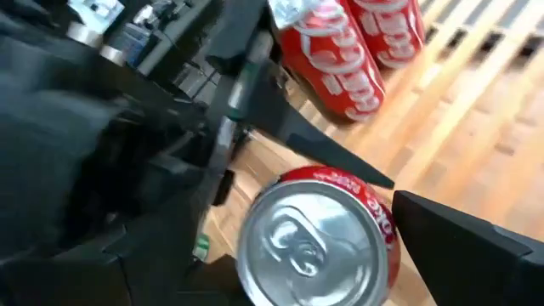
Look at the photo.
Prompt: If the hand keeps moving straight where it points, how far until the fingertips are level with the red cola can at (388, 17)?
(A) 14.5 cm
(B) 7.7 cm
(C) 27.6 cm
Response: A

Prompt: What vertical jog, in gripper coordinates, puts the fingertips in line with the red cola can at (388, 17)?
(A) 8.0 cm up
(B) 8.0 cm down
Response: A

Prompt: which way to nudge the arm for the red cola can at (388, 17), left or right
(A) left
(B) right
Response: B

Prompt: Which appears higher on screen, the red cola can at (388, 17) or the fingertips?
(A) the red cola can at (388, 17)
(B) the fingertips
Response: A

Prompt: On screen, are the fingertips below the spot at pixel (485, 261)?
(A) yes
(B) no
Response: B

